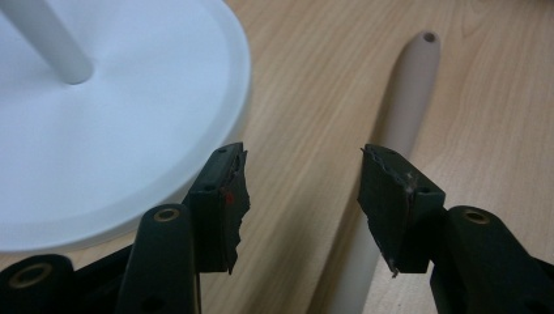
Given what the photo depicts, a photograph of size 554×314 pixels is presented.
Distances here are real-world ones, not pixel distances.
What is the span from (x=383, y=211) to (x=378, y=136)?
9.3cm

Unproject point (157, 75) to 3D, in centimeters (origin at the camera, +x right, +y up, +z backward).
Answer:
(-7.3, 5.0, -17.3)

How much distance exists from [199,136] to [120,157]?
4.2cm

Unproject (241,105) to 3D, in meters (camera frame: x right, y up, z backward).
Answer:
(-0.021, 0.030, -0.163)

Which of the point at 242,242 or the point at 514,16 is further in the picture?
the point at 514,16

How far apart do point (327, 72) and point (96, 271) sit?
0.549 ft

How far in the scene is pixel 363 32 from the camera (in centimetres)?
20.6

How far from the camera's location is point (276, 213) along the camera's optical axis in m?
0.147

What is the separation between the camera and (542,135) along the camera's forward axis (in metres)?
0.169

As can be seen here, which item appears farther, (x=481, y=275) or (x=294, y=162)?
(x=294, y=162)

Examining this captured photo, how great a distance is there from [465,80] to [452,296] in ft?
0.567

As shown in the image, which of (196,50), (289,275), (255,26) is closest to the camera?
(289,275)

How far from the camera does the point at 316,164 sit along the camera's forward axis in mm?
159

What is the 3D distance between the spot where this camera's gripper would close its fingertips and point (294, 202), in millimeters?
40

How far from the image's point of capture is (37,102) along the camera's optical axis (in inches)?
6.42

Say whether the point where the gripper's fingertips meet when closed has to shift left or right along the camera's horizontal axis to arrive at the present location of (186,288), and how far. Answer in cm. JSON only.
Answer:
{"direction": "left", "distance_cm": 2.5}

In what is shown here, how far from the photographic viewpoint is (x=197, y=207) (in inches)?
2.90

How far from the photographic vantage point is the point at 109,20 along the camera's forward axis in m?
0.194

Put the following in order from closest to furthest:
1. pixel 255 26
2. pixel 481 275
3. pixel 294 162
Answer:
pixel 481 275, pixel 294 162, pixel 255 26

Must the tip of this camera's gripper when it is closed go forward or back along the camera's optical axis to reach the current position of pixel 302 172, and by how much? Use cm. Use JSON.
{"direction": "forward", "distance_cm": 4.4}

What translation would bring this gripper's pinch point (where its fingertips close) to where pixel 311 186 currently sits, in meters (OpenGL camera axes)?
(0.009, -0.008, -0.040)

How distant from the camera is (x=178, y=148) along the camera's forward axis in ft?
0.498

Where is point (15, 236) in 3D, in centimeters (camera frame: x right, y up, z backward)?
(-12.1, -3.6, -13.0)

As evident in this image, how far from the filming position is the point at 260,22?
0.685 ft

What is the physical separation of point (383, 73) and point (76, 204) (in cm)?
19.4

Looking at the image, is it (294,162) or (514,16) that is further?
(514,16)

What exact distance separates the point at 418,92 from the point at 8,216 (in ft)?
0.742
